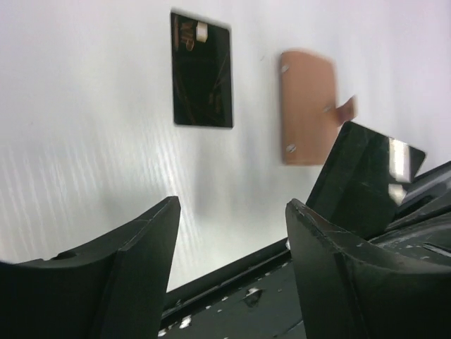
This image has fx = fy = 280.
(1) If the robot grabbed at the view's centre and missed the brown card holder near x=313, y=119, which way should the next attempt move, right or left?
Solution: Right.
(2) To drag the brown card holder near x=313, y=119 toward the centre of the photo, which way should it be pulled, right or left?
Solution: Left.
